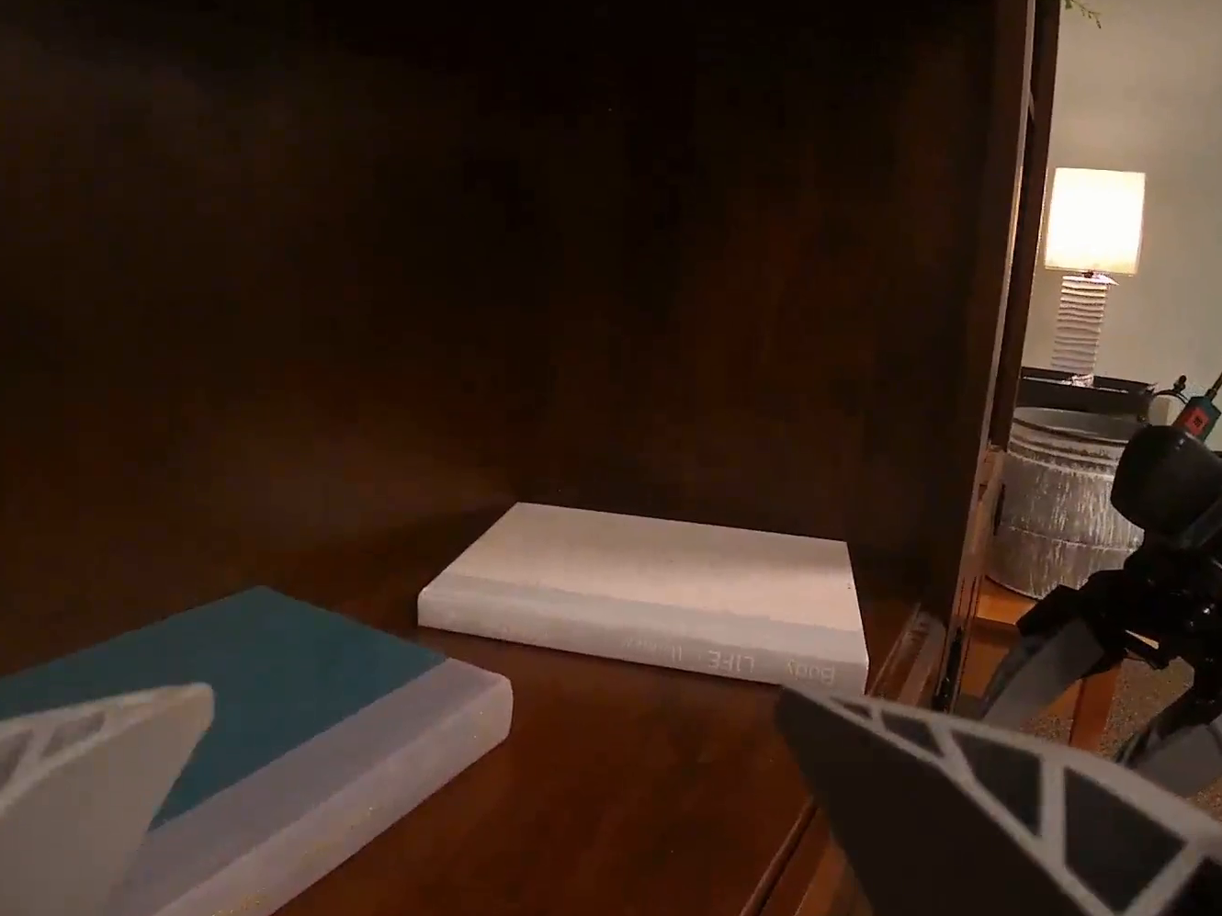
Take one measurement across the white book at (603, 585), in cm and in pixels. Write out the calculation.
Physical size ≈ 23.4 cm
Endpoints: (451, 565), (860, 619)
Apparent size = √((860 - 451)² + (619 - 565)²) = 413 px
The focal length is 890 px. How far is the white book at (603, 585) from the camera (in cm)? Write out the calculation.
Depth = focal length · physical size / apparent size = 890 · 23.4 / 413 = 50.4 cm
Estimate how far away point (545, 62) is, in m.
0.610
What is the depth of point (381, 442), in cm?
54.2
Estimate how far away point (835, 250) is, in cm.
57.5
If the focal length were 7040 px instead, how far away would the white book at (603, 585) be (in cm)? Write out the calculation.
Depth = focal length · physical size / apparent size = 7040 · 23.4 / 413 = 398.9 cm
